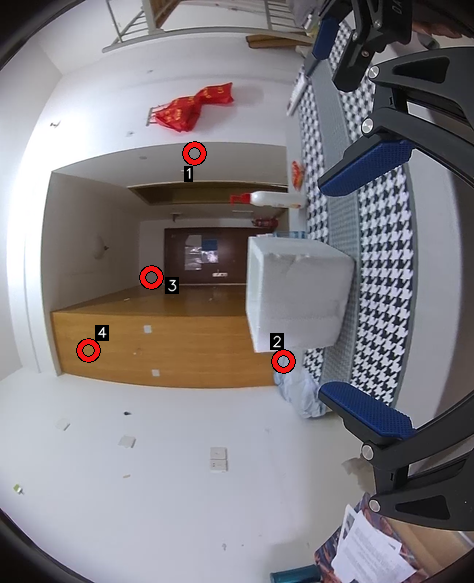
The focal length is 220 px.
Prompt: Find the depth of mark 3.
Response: It's 394 centimetres away.

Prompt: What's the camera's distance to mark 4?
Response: Maybe 146 centimetres.

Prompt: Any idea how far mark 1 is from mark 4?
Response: Roughly 184 centimetres in a straight line.

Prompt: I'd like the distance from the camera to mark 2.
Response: Around 158 centimetres.

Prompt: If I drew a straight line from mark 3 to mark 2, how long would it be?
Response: 328 centimetres or so.

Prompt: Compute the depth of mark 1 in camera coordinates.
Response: It's 152 centimetres away.

